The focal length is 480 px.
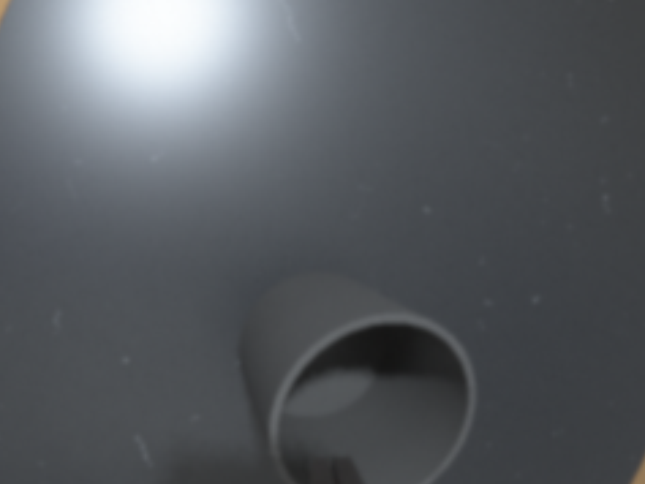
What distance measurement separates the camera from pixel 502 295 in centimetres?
30.6

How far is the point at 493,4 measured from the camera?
0.927ft

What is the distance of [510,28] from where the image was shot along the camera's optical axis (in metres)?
0.288

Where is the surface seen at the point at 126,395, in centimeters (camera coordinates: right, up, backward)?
(-11.0, -8.5, -24.2)

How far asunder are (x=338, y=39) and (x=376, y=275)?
5.46 inches

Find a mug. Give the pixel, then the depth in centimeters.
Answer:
(355, 384), 27.7 centimeters

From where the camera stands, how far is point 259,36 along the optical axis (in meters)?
0.244

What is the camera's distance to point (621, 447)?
376 mm

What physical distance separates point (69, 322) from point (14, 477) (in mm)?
113

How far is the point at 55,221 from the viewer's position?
0.731ft

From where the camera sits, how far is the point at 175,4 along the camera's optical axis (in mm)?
229

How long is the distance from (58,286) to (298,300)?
12.9 centimetres

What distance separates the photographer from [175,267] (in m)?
0.244

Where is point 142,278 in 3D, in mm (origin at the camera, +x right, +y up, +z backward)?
(-95, -18, -239)
